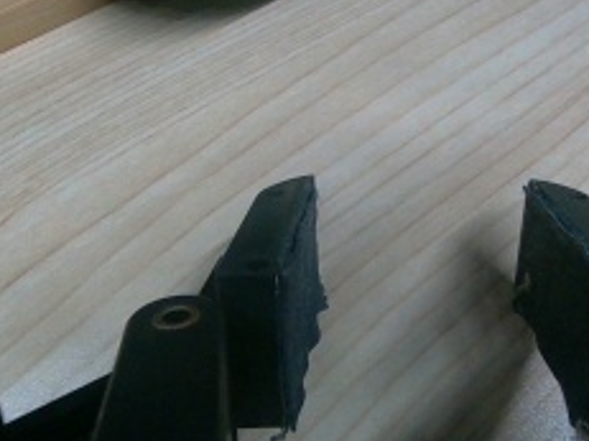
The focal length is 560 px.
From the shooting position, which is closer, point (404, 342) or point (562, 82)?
point (404, 342)

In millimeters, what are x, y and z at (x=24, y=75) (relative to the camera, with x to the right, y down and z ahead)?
(-66, -36, 146)

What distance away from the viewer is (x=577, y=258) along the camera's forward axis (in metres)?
0.070

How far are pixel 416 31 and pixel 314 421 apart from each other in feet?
0.326

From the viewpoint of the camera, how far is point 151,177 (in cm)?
12.7

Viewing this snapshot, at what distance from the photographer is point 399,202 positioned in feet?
0.386

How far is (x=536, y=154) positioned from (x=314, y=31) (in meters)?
0.065

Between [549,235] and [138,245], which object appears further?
[138,245]

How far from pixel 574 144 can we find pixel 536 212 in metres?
0.049

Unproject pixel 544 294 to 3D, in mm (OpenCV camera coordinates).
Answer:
(38, 11, 81)

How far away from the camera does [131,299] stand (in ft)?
0.372

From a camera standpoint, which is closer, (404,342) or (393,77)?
(404,342)

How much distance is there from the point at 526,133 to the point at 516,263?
0.112ft

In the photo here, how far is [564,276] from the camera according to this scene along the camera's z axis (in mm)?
74

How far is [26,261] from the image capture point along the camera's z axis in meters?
0.120

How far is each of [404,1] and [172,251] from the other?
0.091 metres

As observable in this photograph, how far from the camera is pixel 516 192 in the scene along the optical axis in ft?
0.379

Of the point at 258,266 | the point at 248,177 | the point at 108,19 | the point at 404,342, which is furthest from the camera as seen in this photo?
the point at 108,19

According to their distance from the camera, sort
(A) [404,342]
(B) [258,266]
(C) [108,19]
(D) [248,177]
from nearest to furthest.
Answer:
1. (B) [258,266]
2. (A) [404,342]
3. (D) [248,177]
4. (C) [108,19]

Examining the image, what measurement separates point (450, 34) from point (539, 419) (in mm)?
96

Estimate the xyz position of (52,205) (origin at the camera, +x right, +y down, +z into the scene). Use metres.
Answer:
(-0.051, -0.003, 0.126)

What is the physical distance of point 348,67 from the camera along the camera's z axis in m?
0.138

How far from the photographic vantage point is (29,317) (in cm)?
11.4
